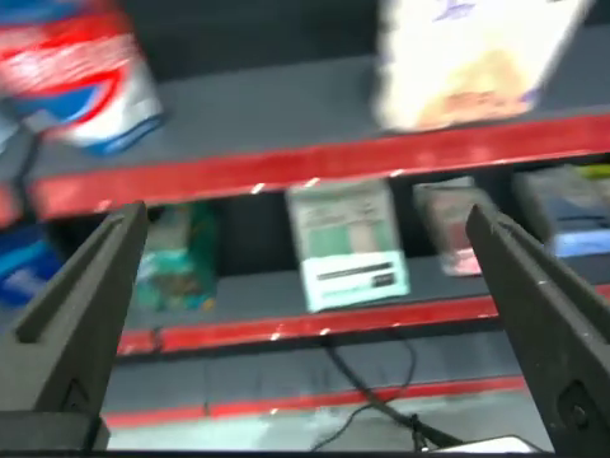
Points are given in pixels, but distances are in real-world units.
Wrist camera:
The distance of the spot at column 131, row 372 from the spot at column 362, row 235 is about 28.0 inches.
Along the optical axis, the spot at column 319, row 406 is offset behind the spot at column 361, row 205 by 10.4 inches.
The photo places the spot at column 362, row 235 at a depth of 29.1 inches.
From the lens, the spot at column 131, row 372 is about 40.9 inches away.
